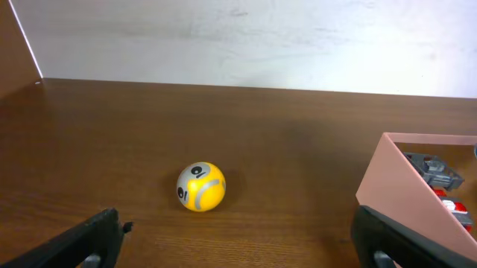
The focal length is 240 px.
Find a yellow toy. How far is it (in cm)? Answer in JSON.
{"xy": [201, 182], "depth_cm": 27.4}
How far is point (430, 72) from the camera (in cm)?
57.4
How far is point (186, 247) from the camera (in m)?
0.259
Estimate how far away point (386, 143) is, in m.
0.266
